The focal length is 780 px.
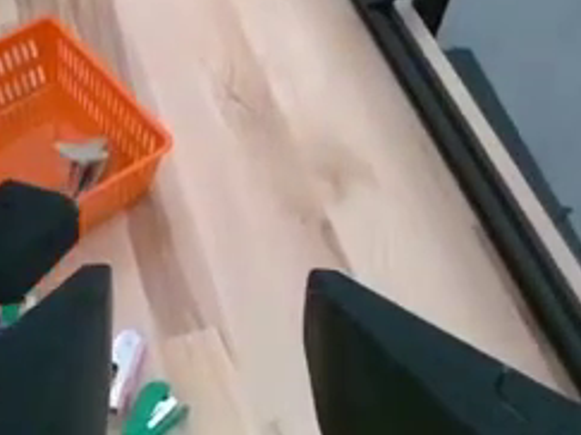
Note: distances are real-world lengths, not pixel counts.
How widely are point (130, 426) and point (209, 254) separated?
4.99 inches

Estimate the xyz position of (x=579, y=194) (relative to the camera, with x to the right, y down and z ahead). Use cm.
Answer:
(55.4, -4.9, 166.5)

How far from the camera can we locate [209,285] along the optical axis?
49.6 centimetres

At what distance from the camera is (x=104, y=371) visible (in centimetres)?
9.4

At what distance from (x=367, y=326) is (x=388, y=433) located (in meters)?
0.011

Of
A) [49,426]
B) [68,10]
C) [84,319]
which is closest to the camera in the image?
[49,426]

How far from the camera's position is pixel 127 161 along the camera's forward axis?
53.1 cm

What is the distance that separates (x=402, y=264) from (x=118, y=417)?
8.07 inches

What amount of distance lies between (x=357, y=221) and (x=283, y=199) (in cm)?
5.1

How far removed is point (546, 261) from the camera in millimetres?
519

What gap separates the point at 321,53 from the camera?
0.618m

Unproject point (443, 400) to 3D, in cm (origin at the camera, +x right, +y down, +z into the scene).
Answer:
(1.3, 1.6, 7.2)

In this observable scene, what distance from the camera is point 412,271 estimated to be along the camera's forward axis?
1.710 ft

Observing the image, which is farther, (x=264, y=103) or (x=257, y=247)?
(x=264, y=103)

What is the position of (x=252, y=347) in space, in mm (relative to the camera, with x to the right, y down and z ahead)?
(-25, 78, 478)

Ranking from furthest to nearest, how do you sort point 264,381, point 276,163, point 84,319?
point 276,163
point 264,381
point 84,319

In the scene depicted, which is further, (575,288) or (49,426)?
(575,288)

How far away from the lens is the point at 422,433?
75mm

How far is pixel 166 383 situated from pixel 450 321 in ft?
0.589

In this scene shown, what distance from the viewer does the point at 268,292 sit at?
49.9 cm

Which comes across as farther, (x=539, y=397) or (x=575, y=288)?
(x=575, y=288)

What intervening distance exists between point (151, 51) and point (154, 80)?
3.2 cm

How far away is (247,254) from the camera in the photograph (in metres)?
0.512
